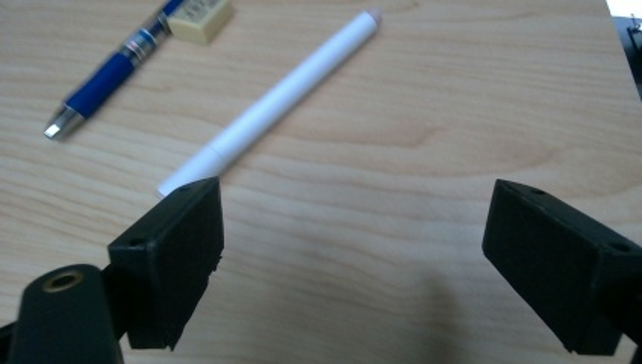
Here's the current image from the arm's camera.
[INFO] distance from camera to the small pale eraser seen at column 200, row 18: 17.9 cm
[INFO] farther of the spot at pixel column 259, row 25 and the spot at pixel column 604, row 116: the spot at pixel column 259, row 25
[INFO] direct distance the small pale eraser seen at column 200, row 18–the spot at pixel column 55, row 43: 9.4 cm
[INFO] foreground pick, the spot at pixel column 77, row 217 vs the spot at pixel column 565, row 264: the spot at pixel column 565, row 264
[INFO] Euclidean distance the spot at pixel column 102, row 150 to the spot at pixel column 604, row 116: 23.2 cm
